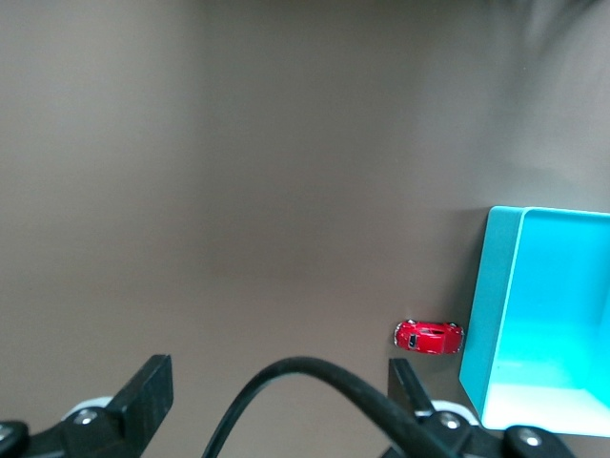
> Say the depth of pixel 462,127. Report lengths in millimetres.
486
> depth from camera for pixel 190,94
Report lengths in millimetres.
472
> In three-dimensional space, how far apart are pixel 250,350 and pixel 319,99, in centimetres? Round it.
36
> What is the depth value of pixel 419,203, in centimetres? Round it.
50
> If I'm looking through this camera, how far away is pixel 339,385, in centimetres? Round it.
10
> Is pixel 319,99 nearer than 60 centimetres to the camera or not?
Yes.
